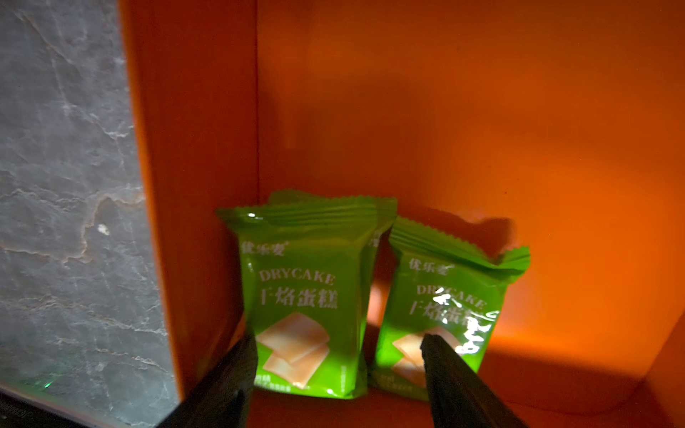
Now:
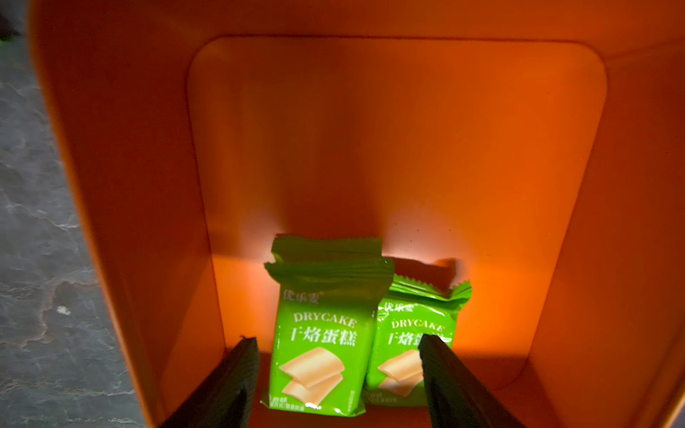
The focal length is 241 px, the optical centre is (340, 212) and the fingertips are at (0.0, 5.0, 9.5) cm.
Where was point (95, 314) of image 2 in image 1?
[132, 238]
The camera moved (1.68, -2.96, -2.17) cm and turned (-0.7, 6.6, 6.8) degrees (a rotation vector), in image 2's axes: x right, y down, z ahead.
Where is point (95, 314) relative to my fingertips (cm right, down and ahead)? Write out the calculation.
In image 1: (132, 238)
Lens distortion: small, but non-square pixels can throw off triangulation
Depth by eye ~ 14.1 cm
Right of the camera ~ -14.4 cm
Down from the camera ~ 5.6 cm
Offset = (right, down, depth) - fingertips = (-14.4, 5.6, 14.1) - (0.0, 5.0, 9.5) = (-14.4, 0.6, 4.6) cm
Would the fingertips close on that exact spot? no
